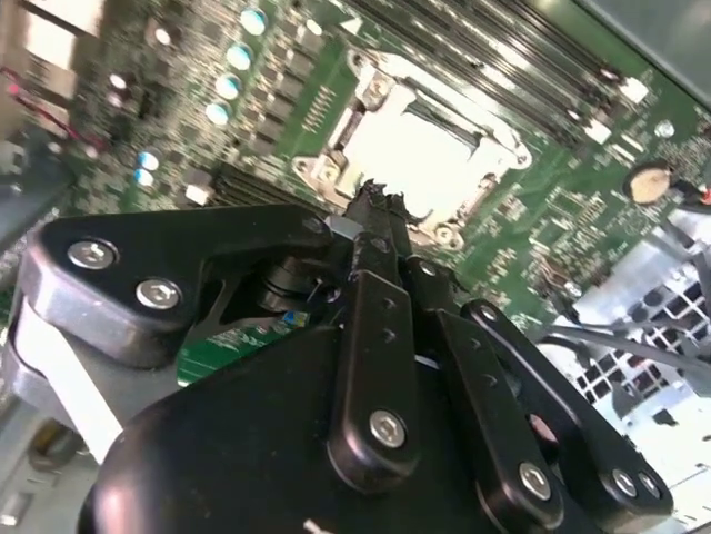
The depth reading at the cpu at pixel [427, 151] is 21 centimeters.
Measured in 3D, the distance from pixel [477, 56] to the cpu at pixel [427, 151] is 5 centimeters.
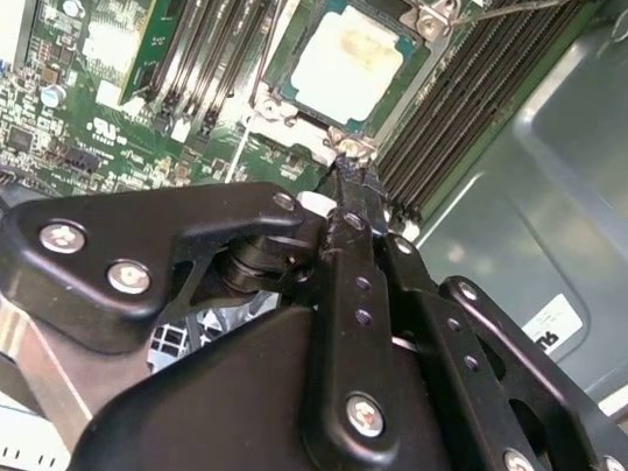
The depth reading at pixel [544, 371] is 10 centimeters.
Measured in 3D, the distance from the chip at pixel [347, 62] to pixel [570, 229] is 12 centimeters.
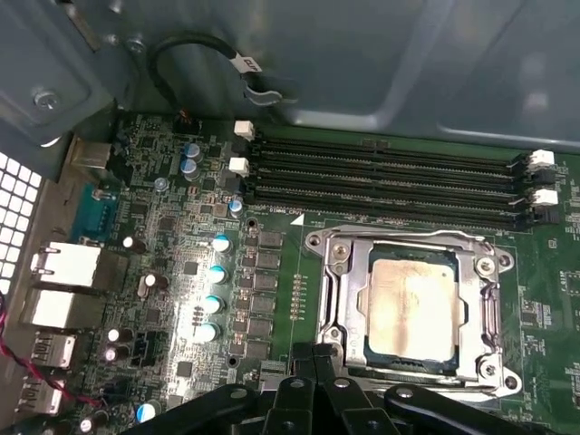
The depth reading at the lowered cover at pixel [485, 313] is 16 centimeters.
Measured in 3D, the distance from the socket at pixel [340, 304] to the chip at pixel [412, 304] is 3 centimeters.
